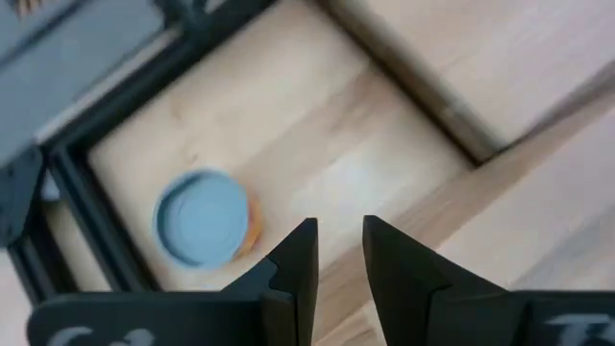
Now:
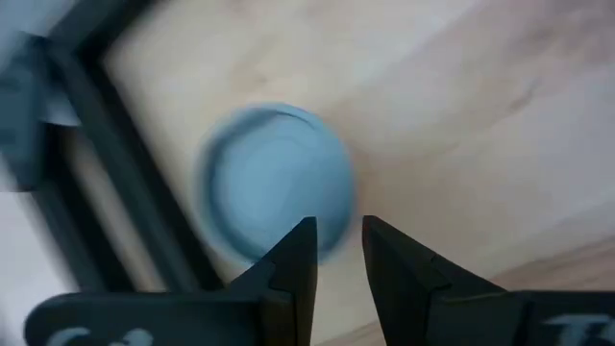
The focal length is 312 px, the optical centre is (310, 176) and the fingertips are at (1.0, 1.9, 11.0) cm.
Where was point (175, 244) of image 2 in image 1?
[133, 269]
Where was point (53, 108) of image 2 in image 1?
[44, 190]
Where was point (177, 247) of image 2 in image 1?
[134, 271]
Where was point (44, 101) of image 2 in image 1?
[38, 185]
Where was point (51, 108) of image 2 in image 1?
[42, 190]
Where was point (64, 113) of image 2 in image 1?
[52, 193]
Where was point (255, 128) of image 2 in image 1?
[190, 186]
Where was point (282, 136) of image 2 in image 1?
[208, 189]
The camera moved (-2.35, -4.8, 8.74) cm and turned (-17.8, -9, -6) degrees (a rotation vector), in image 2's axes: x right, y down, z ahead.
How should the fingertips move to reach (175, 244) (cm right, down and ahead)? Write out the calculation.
Match in image 1: (133, 269)
Lens distortion: small
Without the rotation = (133, 269) rotated by (17.8, 9, 6) degrees = (195, 152)
Shift in y = 152 - 244 = -92 px
Pixels from centre = 152 - 176 = -24 px
Depth = (focal length · move down - pixels from centre · move ahead) / shift = (312 · (-4.8) - (-24) · 8.74) / (-92) = (-1497.6 - (-209.76)) / (-92) = -1287.84 / (-92) = 14.0 cm
Right of the camera = (x - centre x) · depth / focal length = (175 - 310) · 14.0 / 312 = -6.1 cm
Down from the camera = (y - centre y) · depth / focal length = (244 - 176) · 14.0 / 312 = 3.1 cm
Offset = (right, down, depth) - fingertips = (-6.1, 3.1, 14.0) - (1.0, 1.9, 11.0) = (-7.1, 1.2, 3.0) cm
Between the fingers? no
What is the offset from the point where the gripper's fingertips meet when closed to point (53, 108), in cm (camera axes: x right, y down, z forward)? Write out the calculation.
Match in image 1: (44, 190)
Lens distortion: small
Without the rotation = (44, 190) rotated by (17.8, 9, 6) degrees = (114, 71)
Shift in x = 114 - 53 = 61 px
Pixels from centre = 114 - 310 = -196 px
Depth = (focal length · move right - pixels from centre · move ahead) / shift = (312 · (-2.35) - (-196) · 8.74) / 61 = (-733.2 - (-1713.04)) / 61 = 979.84 / 61 = 16.1 cm
Right of the camera ≈ -13.5 cm
Down from the camera ≈ -3.6 cm
Offset = (right, down, depth) - fingertips = (-13.5, -3.6, 16.1) - (1.0, 1.9, 11.0) = (-14.5, -5.5, 5.1) cm
Between the fingers? no
